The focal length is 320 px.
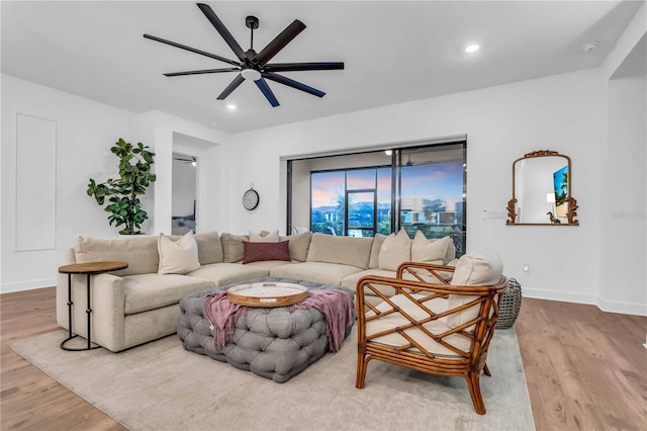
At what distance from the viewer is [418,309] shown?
2.03 m

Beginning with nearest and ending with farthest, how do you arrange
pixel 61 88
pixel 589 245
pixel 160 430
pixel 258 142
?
pixel 160 430 → pixel 589 245 → pixel 61 88 → pixel 258 142

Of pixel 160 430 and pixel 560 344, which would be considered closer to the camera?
pixel 160 430

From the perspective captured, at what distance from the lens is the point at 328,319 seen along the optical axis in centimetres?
234

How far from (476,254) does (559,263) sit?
3.12 meters

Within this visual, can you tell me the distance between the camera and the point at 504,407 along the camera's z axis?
1.74m

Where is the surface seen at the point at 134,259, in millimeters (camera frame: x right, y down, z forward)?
(-1882, 439, 3148)

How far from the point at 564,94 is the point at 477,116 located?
0.99m

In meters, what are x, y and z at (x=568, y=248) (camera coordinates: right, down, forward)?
(3.07, 0.41, 3.95)

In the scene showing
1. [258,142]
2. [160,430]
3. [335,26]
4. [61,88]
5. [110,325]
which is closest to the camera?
[160,430]

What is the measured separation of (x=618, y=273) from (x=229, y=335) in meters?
4.23

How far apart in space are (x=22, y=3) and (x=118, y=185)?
2.68 metres

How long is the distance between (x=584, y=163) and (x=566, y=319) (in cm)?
196

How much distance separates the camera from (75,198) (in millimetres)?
4941

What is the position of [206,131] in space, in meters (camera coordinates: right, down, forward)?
(-2.37, -1.71, 6.40)

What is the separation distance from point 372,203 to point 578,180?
321cm

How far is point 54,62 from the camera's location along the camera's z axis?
386cm

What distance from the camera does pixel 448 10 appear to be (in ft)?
9.21

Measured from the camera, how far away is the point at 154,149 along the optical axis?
212 inches

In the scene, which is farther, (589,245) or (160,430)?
(589,245)

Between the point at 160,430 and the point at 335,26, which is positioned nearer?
the point at 160,430

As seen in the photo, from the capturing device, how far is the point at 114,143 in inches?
214

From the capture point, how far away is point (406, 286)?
179 centimetres
